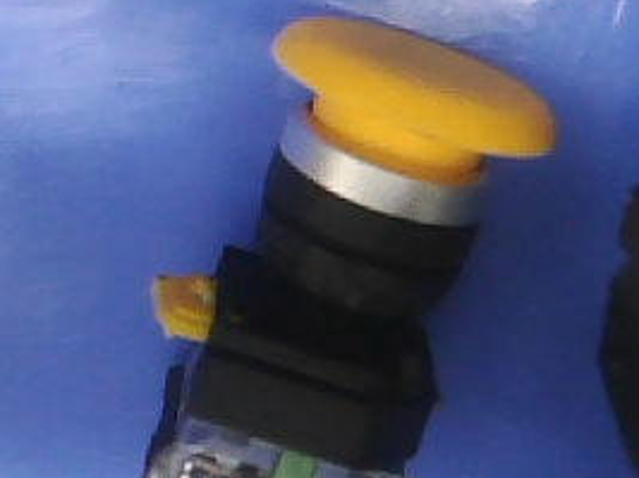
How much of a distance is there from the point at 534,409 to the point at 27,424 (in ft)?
0.245

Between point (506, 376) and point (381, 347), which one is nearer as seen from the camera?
point (381, 347)

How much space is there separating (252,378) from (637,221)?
5.8 cm

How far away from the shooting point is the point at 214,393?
5.91 inches

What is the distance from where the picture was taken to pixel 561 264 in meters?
0.174

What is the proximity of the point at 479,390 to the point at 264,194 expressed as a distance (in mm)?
45

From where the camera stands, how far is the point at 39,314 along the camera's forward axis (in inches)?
6.91

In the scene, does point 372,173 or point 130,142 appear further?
point 130,142

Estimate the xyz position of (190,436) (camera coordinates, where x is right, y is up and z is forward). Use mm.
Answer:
(-17, -25, 155)

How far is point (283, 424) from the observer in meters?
0.151

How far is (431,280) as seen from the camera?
0.509 ft

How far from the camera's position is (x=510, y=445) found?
0.182 m

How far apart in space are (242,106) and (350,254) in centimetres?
2.9

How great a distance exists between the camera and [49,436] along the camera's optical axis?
181 millimetres

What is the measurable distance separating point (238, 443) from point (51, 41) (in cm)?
6.0

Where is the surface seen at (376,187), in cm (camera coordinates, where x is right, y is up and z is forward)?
(0.7, 0.6, 14.8)

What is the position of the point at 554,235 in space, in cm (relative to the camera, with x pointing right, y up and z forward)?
(3.3, 0.1, 17.3)

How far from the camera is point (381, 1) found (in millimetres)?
163

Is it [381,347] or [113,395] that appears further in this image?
[113,395]

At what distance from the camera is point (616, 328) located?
0.401 feet

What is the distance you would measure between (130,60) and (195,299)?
3.5cm
